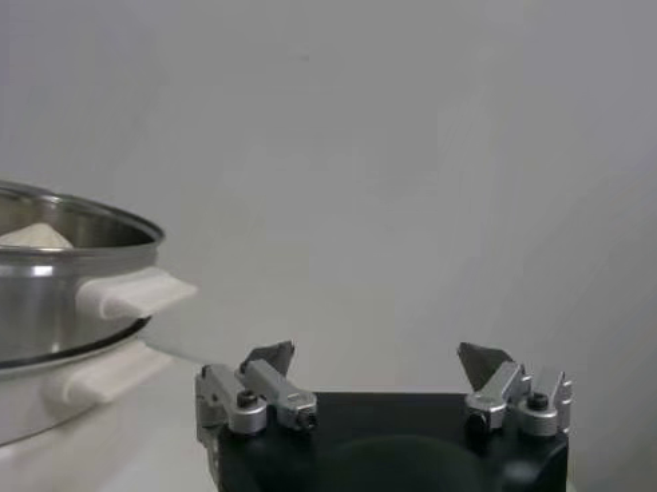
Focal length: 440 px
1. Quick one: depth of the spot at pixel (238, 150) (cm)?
approximately 63.8 cm
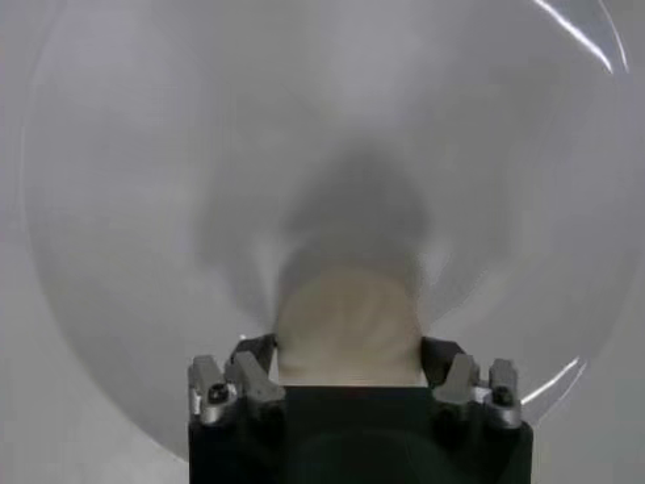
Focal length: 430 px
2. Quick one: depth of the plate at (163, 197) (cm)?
approximately 23.3 cm
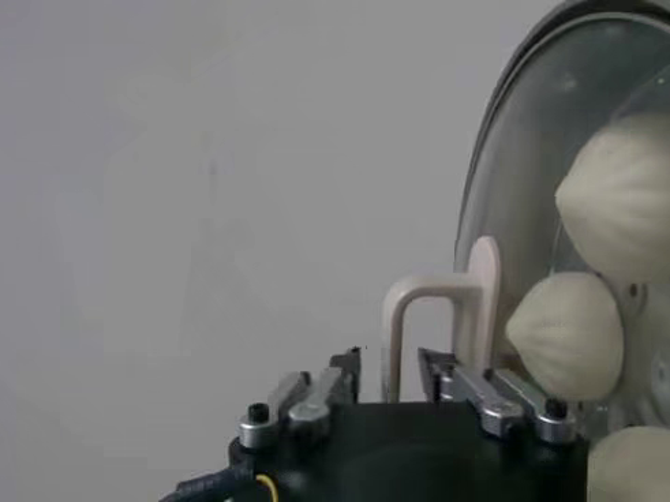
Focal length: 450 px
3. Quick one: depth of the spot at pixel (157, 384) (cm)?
approximately 52.1 cm
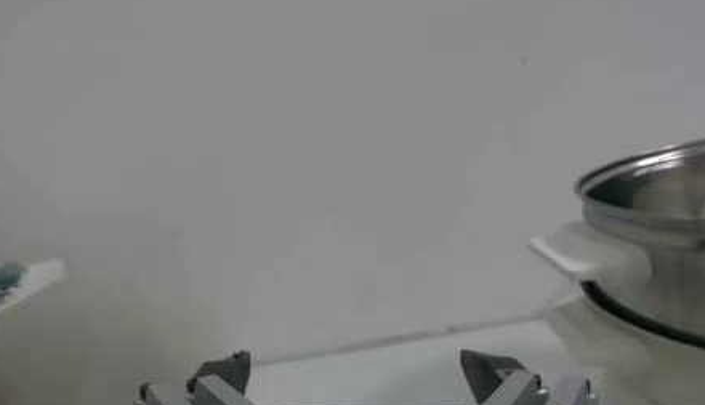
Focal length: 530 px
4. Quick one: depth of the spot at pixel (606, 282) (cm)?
approximately 31.8 cm
